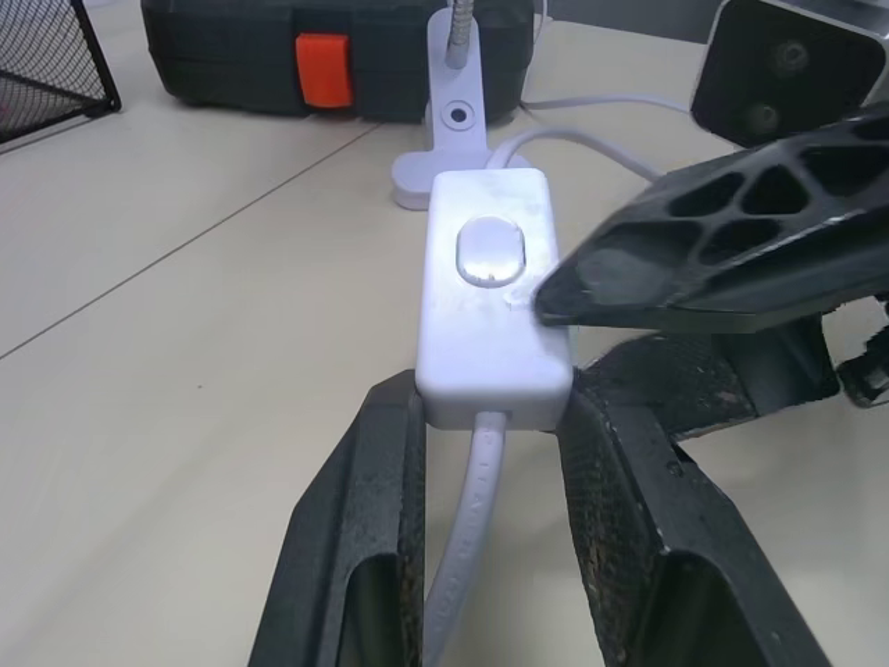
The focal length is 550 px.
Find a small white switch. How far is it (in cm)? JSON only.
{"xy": [489, 242], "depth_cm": 9.9}
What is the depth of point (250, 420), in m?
0.184
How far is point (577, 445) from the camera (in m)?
0.082
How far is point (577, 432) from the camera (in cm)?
8.2
